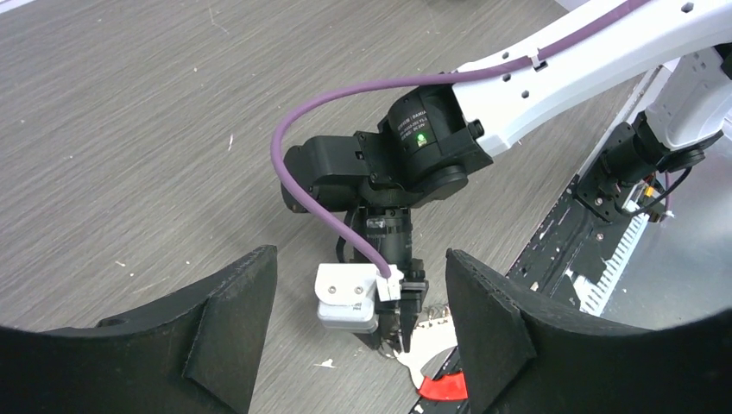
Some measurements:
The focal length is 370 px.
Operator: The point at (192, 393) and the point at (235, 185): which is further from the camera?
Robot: point at (235, 185)
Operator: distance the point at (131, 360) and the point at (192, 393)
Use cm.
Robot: 2.5
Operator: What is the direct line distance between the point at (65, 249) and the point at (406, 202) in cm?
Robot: 36.2
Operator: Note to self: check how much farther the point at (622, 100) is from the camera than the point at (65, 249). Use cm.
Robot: 27.6
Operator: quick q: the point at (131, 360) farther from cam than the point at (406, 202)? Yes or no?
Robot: no
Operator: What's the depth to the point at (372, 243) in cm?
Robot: 32.8
